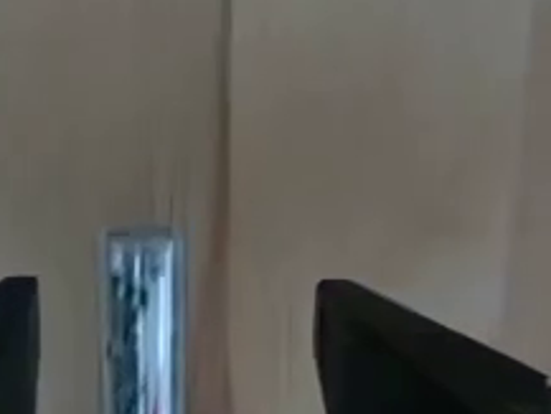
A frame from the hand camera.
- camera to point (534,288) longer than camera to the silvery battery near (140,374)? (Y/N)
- Y
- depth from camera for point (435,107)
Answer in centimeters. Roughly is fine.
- 14 centimeters
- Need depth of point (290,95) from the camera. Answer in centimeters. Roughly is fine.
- 13 centimeters
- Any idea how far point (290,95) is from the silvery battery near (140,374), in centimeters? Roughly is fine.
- 5 centimeters
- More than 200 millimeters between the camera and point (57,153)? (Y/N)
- N
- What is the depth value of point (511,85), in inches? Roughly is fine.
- 5 inches
